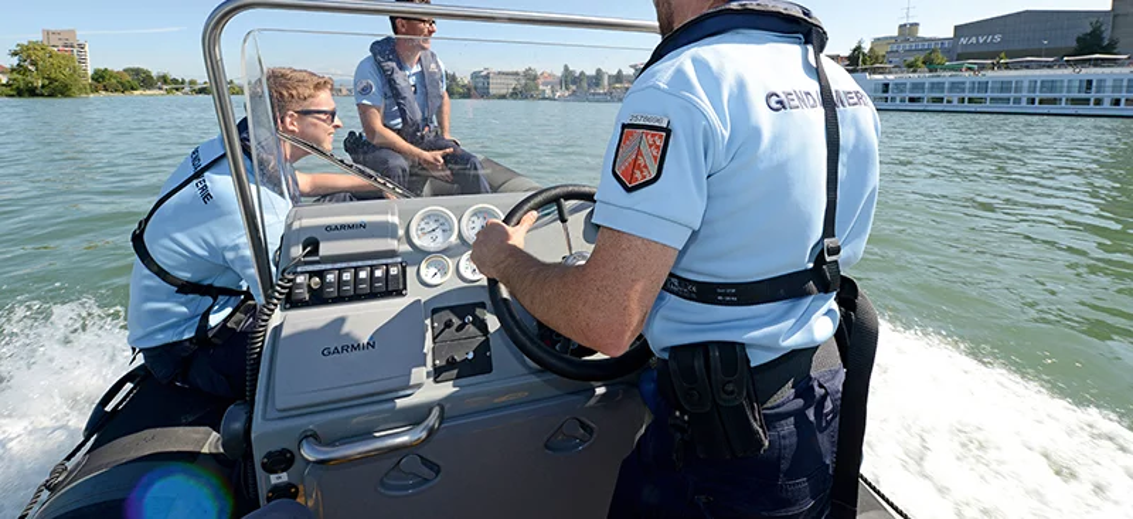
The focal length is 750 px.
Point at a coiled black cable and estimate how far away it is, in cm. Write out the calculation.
Position in the image: (255, 360)
Edge pixels: (249, 497), (303, 250)
Apparent size = sqrt((303 - 249)**2 + (497 - 250)**2) = 253 px
True size ~ 49.8 cm
Distance = focal length * true size / apparent size = 750 * 49.8 / 253 = 147.6 cm
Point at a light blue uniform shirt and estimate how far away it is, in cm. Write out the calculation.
Position in the image: (738, 183)
Edge pixels: (735, 33), (752, 365)
Apparent size = sqrt((752 - 735)**2 + (365 - 33)**2) = 332 px
True size ~ 46.9 cm
Distance = focal length * true size / apparent size = 750 * 46.9 / 332 = 105.9 cm
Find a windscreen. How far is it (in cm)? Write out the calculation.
Position in the image: (436, 111)
Edge pixels: (249, 119), (618, 105)
Apparent size = sqrt((618 - 249)**2 + (119 - 105)**2) = 369 px
True size ~ 95.3 cm
Distance = focal length * true size / apparent size = 750 * 95.3 / 369 = 193.7 cm
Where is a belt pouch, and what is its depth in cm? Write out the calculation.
Position in the image: (715, 399)
Edge pixels: (686, 346), (745, 457)
Apparent size = sqrt((745 - 686)**2 + (457 - 346)**2) = 126 px
True size ~ 19.7 cm
Distance = focal length * true size / apparent size = 750 * 19.7 / 126 = 117.3 cm
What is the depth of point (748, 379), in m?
1.174
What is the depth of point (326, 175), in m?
1.869
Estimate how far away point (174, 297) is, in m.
1.937
